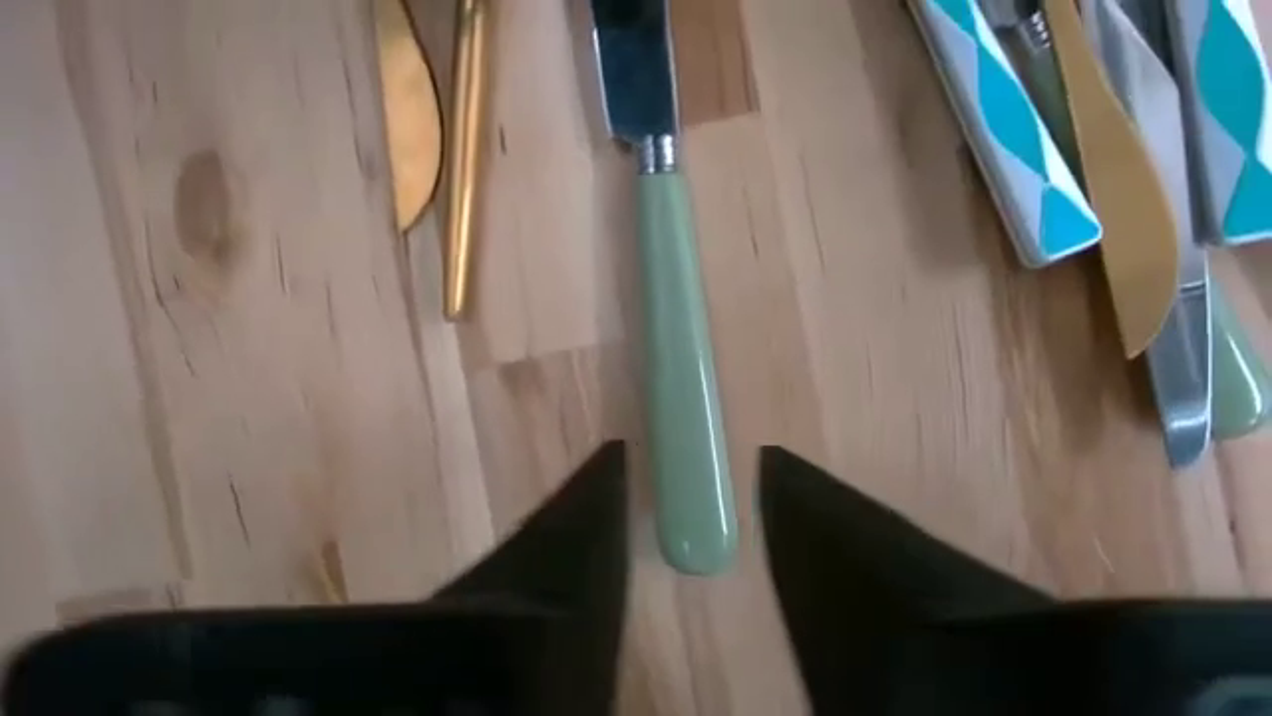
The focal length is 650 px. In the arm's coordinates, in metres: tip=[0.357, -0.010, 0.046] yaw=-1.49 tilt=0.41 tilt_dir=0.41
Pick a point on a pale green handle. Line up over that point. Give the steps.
Pale green handle: pixel (686, 426)
Spot straight below the gripper: (718, 441)
Offset right in the picture ≈ -0.008 m
Offset up in the picture ≈ 0.004 m
Picture right, in the arm's axes = (cos(yaw), sin(yaw)) = (cos(-1.49), sin(-1.49)) = (0.081, -0.997)
Picture up, in the arm's axes = (-sin(yaw), cos(yaw)) = (0.997, 0.081)
Move = offset right × picture right + offset up × picture up = -0.008 × (0.081, -0.997) + 0.004 × (0.997, 0.081) = (0.003, 0.008) m
Target = tip + move = (0.357, -0.010) + (0.003, 0.008) = (0.360, -0.002) m
Length of the move = √(0.003² + 0.008²) = 0.009 m
Lined up to begin with (within 0.02 m)? 0.009 < 0.02, so yes
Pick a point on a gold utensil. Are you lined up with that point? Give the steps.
Gold utensil: pixel (1123, 185)
Spot straight below the gripper: (718, 441)
Offset right in the picture ≈ 0.088 m
Offset up in the picture ≈ 0.058 m
Picture right, in the arm's axes = (cos(yaw), sin(yaw)) = (cos(-1.49), sin(-1.49)) = (0.081, -0.997)
Picture up, in the arm's axes = (-sin(yaw), cos(yaw)) = (0.997, 0.081)
Move = offset right × picture right + offset up × picture up = 0.088 × (0.081, -0.997) + 0.058 × (0.997, 0.081) = (0.065, -0.083) m
Target = tip + move = (0.357, -0.010) + (0.065, -0.083) = (0.422, -0.093) m
Length of the move = √(0.065² + (-0.083)²) = 0.105 m
Lined up (within 0.02 m)? 0.105 ≥ 0.02, so no
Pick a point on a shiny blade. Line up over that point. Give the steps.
Shiny blade: pixel (642, 108)
Spot straight below the gripper: (718, 441)
Offset right in the picture ≈ -0.019 m
Offset up in the picture ≈ 0.082 m
Picture right, in the arm's axes = (cos(yaw), sin(yaw)) = (cos(-1.49), sin(-1.49)) = (0.081, -0.997)
Picture up, in the arm's axes = (-sin(yaw), cos(yaw)) = (0.997, 0.081)
Move = offset right × picture right + offset up × picture up = -0.019 × (0.081, -0.997) + 0.082 × (0.997, 0.081) = (0.080, 0.026) m
Target = tip + move = (0.357, -0.010) + (0.080, 0.026) = (0.437, 0.016) m
Length of the move = √(0.080² + 0.026²) = 0.084 m
Lined up to begin with (within 0.02 m)? 0.084 ≥ 0.02, so no
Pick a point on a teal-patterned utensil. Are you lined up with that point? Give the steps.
Teal-patterned utensil: pixel (1048, 217)
Spot straight below the gripper: (718, 441)
Offset right in the picture ≈ 0.070 m
Offset up in the picture ≈ 0.050 m
Picture right, in the arm's axes = (cos(yaw), sin(yaw)) = (cos(-1.49), sin(-1.49)) = (0.081, -0.997)
Picture up, in the arm's axes = (-sin(yaw), cos(yaw)) = (0.997, 0.081)
Move = offset right × picture right + offset up × picture up = 0.070 × (0.081, -0.997) + 0.050 × (0.997, 0.081) = (0.056, -0.066) m
Target = tip + move = (0.357, -0.010) + (0.056, -0.066) = (0.413, -0.076) m
Length of the move = √(0.056² + (-0.066)²) = 0.087 m
Lined up (within 0.02 m)? 0.087 ≥ 0.02, so no
